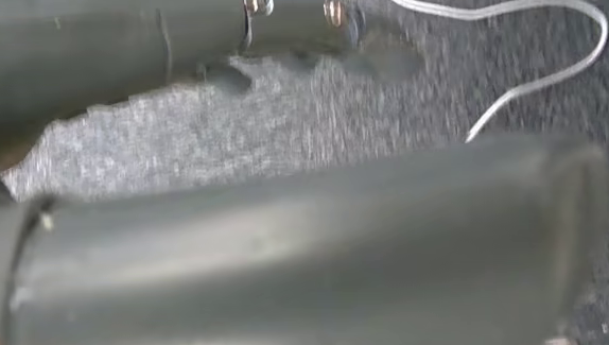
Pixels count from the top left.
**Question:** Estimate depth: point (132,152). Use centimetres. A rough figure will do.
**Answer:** 68 cm or so.

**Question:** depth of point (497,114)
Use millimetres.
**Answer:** The depth is 577 mm.

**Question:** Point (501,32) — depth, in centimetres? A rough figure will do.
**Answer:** 60 cm, roughly.

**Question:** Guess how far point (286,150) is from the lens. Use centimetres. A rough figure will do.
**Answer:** Looks like 64 cm.

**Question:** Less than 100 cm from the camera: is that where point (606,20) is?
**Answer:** Yes

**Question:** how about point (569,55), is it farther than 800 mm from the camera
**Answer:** No

